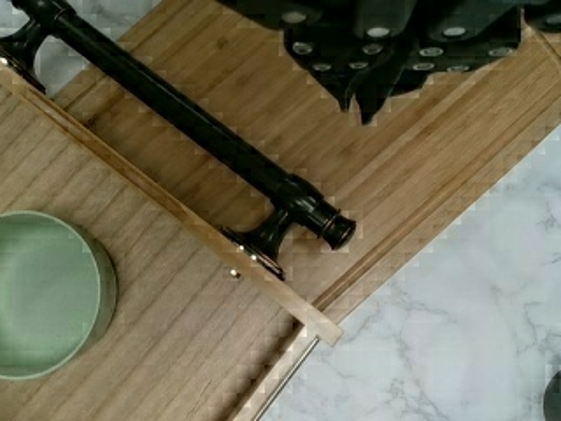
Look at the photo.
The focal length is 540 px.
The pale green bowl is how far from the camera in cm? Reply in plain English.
The distance between the lens and the pale green bowl is 40cm.
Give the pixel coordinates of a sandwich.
I can't see the sandwich here.
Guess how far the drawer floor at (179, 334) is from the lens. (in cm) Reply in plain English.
The camera is separated from the drawer floor at (179, 334) by 40cm.
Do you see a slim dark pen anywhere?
No
